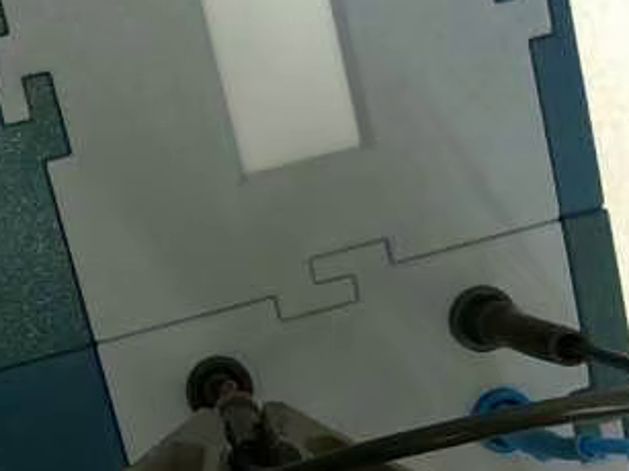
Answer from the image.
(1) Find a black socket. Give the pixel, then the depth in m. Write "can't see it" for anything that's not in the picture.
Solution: x=492, y=322, 0.18 metres
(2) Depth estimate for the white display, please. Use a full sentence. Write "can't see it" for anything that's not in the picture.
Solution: Looking through the camera, the white display is about 0.17 metres away.
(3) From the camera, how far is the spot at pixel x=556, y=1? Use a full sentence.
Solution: From the viewpoint of this photo, the spot at pixel x=556, y=1 is 0.18 metres away.
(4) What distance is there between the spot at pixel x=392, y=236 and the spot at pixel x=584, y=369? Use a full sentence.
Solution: A straight line from the spot at pixel x=392, y=236 to the spot at pixel x=584, y=369 would be 0.05 metres long.
